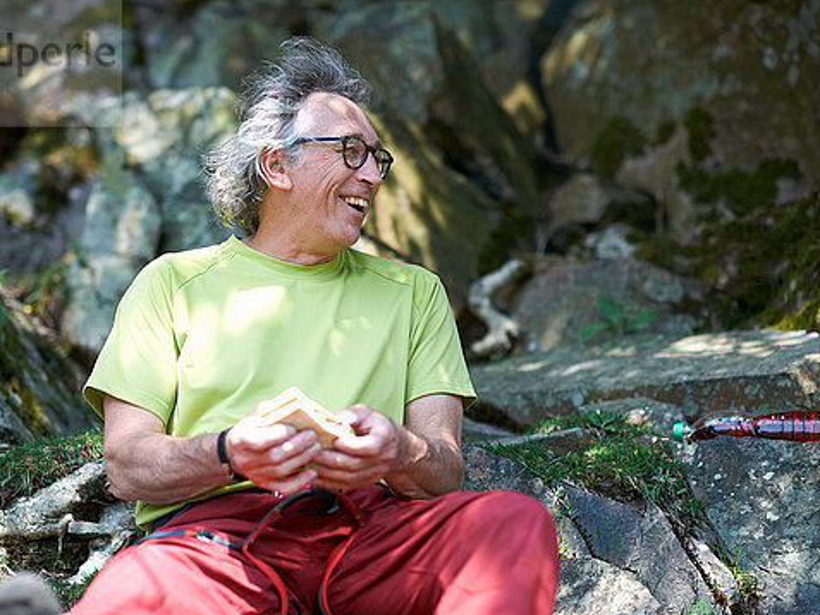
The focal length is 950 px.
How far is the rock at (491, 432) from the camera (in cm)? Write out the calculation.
Opposite edges: (463, 420), (516, 436)
Real span ≈ 28.2 cm
Span in pixels = √((516 − 463)² + (436 − 420)²) = 55 px
Distance = focal length × real span / span in pixels = 950 × 28.2 / 55 = 487.1 cm
